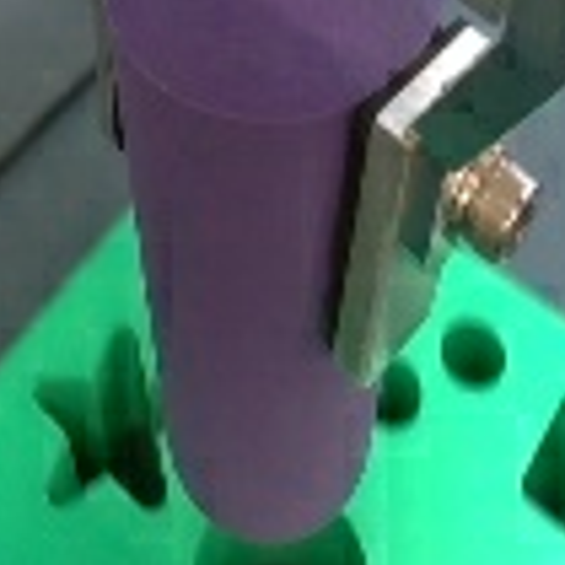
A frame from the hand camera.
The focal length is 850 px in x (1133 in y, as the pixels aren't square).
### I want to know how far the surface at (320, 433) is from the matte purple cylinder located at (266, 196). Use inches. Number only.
2.1

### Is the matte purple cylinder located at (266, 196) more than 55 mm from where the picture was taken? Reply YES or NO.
YES

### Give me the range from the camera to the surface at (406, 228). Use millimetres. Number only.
115

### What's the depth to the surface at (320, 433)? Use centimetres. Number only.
16.0

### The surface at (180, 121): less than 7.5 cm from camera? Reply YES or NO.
NO

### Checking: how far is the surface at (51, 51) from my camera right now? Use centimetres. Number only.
41.0

